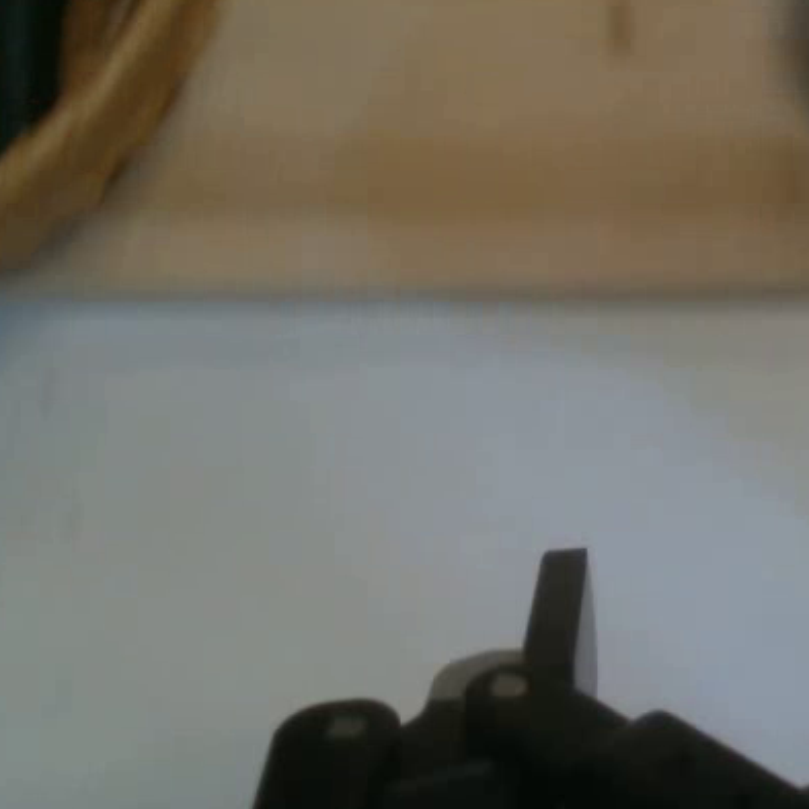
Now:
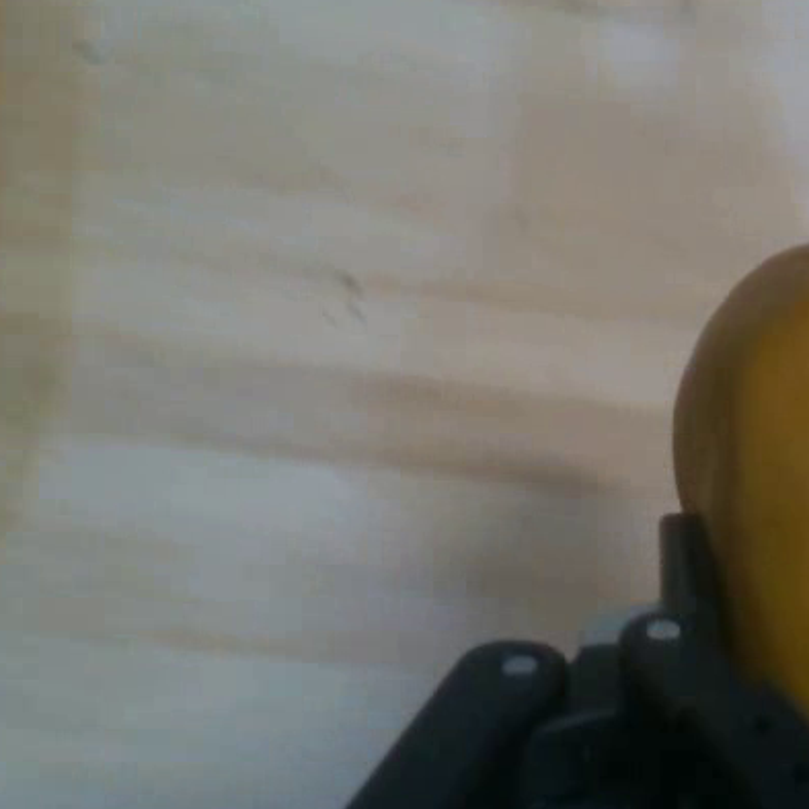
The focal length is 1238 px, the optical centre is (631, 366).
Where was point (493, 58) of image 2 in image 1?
out of view
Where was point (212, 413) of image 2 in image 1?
out of view
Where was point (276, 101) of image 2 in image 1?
out of view
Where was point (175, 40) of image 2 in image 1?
out of view
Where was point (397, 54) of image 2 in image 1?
out of view
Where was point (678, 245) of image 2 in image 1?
out of view
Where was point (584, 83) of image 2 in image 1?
out of view
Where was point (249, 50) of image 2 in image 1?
out of view
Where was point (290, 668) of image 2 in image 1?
out of view
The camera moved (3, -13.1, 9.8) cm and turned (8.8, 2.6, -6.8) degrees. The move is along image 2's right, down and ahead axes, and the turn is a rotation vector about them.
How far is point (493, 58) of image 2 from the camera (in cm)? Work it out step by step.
In image 1: out of view, so can't triangulate
Estimated depth ≈ 34.9 cm
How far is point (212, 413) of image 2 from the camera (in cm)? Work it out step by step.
In image 1: out of view, so can't triangulate
Estimated depth ≈ 30.7 cm
